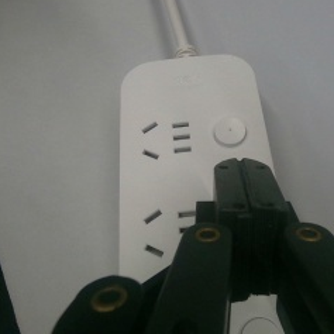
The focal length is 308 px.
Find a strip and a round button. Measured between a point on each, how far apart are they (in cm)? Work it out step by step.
Strip: at (190, 137), depth ≈ 14.0 cm
Round button: at (228, 130), depth ≈ 13.9 cm
Offset across the image ≈ 1.8 cm
Depth offset = 14.0 - 13.9 = 0.1 cm
Straight-line distance = sqrt(offset across the image^2 + depth offset^2) = sqrt(1.8^2 + 0.1^2) = 1.8 cm
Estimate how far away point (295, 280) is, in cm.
6.4
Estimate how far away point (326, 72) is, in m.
0.191
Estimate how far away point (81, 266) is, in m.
0.148
